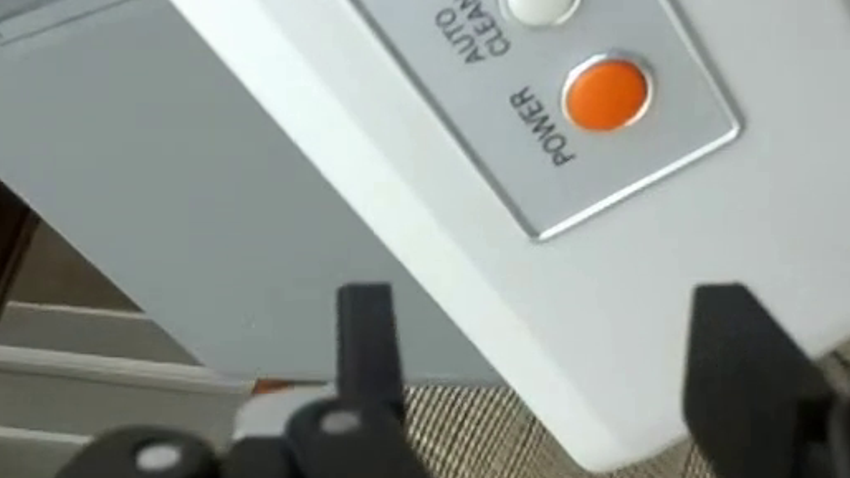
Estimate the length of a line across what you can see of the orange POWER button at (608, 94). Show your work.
Actual size ≈ 1.6 cm
Edge pixels: (564, 94), (650, 94)
Apparent size = 650 − 564 = 86 px
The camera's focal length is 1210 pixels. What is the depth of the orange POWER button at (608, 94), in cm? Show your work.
Depth = focal length × actual size / apparent size = 1210 × 1.6 / 86 = 22.5 cm
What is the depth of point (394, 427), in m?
0.12
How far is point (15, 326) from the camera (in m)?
1.57
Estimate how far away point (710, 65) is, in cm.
22.6
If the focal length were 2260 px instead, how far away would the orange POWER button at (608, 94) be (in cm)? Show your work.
Depth = focal length × actual size / apparent size = 2260 × 1.6 / 86 = 42.0 cm
